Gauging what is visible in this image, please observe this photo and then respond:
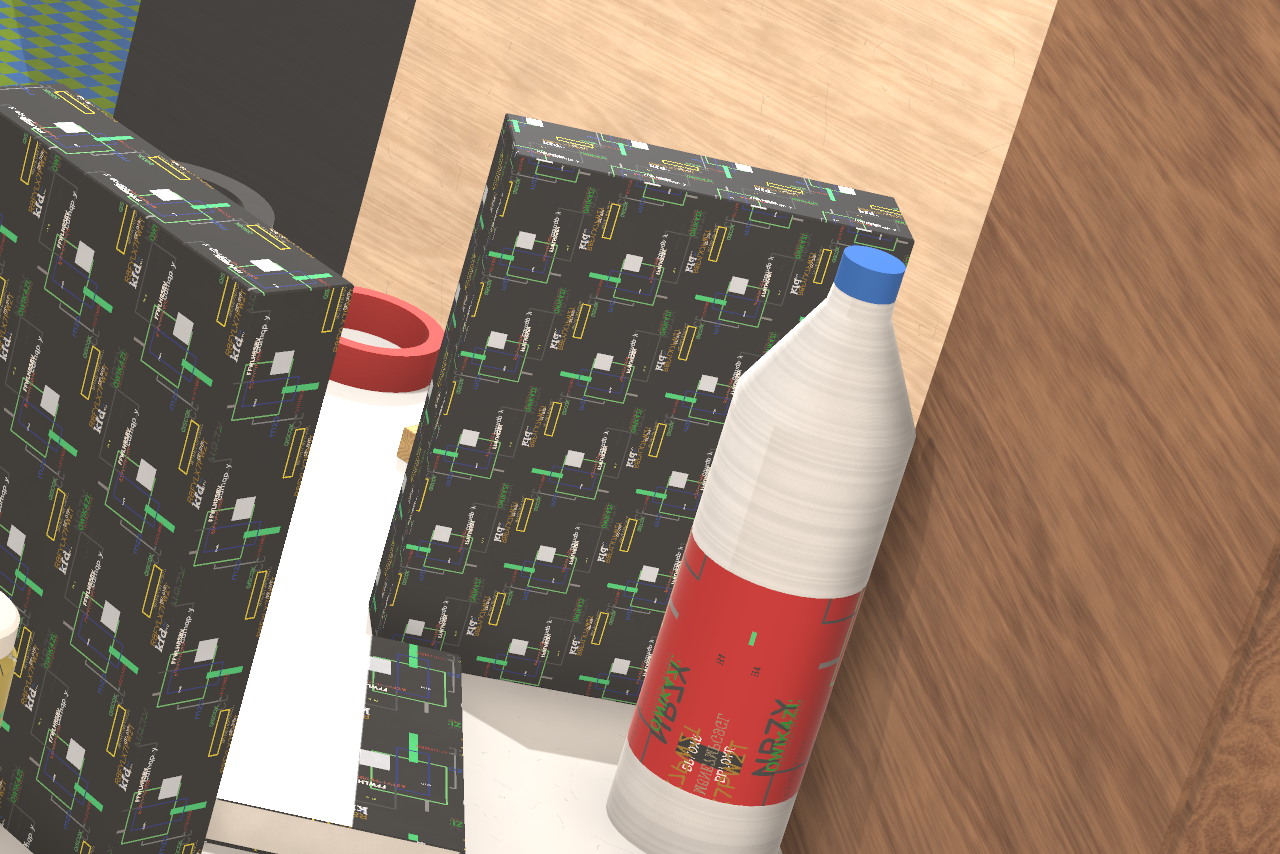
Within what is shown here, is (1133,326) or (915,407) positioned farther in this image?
(915,407)

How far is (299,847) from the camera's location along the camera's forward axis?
1903mm

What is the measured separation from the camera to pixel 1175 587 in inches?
64.17

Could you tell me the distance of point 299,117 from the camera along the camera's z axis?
13.443 ft

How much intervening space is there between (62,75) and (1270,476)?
11.354 ft

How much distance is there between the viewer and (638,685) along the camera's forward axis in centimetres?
213.6

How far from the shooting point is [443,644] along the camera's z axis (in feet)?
6.929

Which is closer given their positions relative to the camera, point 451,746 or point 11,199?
point 11,199

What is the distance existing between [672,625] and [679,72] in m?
0.856

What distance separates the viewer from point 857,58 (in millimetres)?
2677

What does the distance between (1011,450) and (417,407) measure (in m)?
0.650

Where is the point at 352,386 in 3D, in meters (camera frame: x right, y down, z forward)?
(-0.168, -0.024, 2.412)

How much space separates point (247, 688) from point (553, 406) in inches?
8.34

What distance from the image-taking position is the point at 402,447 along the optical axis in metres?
2.337

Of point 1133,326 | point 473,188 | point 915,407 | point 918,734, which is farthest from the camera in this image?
point 473,188

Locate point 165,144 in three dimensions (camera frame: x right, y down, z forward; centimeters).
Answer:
(-48.4, -28.8, 421.7)

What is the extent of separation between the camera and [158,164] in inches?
71.04
